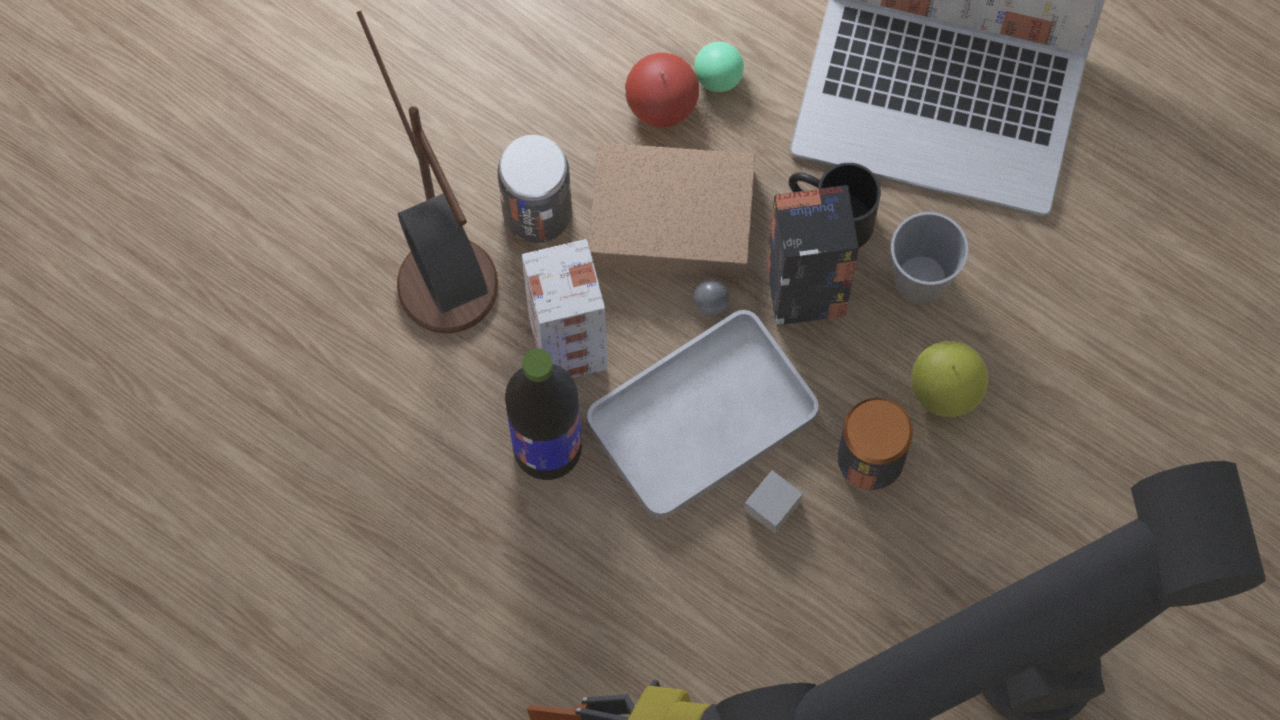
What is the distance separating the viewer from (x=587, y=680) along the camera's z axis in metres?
3.130

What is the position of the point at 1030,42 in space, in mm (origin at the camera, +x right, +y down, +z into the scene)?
(446, -363, 3340)

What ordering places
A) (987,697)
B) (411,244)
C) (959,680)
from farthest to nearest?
(987,697)
(411,244)
(959,680)

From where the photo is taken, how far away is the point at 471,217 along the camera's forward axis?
129.69 inches

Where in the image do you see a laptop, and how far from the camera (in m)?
[949,94], 3.325 m

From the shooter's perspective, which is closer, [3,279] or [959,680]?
[959,680]

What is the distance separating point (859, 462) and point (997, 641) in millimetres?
477

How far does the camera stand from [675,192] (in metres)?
3.249

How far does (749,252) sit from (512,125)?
309mm

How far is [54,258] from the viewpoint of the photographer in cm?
328.0

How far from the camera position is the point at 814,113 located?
331.9 cm

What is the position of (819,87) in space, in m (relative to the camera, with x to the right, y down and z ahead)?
(0.205, -0.311, 3.329)

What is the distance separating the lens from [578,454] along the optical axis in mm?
3185

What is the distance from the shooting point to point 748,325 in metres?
3.250

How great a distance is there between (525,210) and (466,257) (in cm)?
40.1

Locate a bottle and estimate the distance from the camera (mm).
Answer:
(543, 417), 3005 mm

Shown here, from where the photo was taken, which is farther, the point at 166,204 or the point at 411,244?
the point at 166,204

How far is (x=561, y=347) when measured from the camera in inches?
123.04

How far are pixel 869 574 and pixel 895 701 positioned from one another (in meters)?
0.481
